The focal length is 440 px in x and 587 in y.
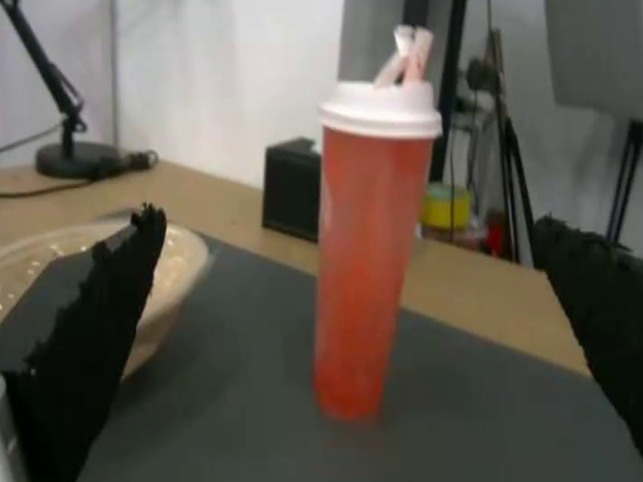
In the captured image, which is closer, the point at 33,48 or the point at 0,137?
the point at 33,48

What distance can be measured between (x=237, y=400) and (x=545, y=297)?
433mm

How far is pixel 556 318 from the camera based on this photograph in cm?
53.7

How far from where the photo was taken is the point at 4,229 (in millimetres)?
557

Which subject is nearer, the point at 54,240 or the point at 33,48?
the point at 54,240

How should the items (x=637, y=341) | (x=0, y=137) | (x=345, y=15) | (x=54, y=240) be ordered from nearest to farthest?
(x=637, y=341)
(x=54, y=240)
(x=345, y=15)
(x=0, y=137)

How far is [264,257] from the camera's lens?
0.582 metres

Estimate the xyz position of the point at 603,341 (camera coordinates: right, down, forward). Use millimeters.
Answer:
(62, 17, 98)

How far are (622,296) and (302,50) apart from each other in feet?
2.418

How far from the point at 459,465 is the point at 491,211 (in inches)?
102.18

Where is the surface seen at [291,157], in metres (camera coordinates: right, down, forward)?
(-0.044, -0.091, 0.634)

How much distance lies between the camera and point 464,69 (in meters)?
2.546

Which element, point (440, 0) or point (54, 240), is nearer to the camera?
point (54, 240)

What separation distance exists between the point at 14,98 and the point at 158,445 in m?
1.072

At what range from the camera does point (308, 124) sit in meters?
0.794

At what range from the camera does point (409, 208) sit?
0.304 meters

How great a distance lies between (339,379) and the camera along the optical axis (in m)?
0.340

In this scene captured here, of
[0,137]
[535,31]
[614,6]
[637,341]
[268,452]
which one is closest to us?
[637,341]

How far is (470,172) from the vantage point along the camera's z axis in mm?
1774

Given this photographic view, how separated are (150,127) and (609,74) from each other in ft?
4.877

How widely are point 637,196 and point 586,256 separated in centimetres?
282.0

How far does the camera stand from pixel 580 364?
17.81 inches

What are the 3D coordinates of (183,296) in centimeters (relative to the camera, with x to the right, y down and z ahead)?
(-10.4, 3.1, 32.6)
